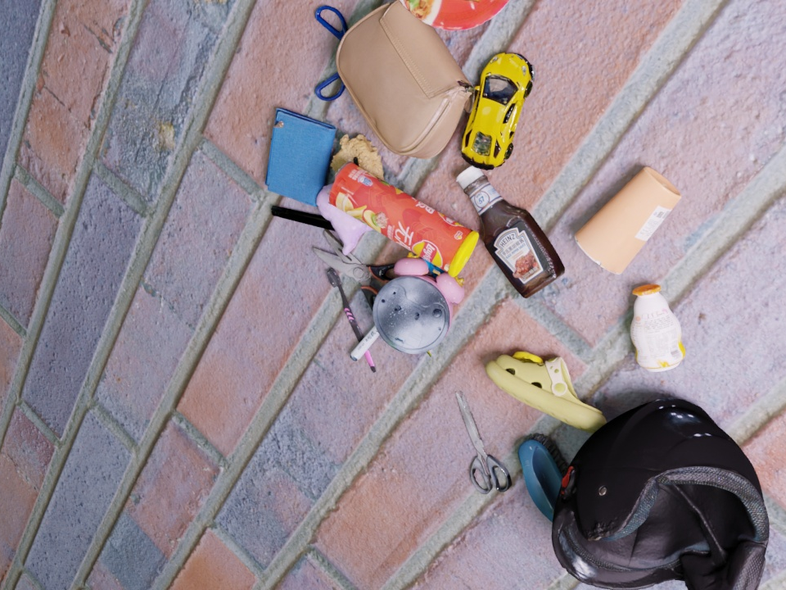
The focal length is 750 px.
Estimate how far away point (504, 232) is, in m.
1.020
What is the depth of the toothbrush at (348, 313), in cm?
123.8
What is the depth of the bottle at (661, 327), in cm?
97.1
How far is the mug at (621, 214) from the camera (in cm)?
94.2
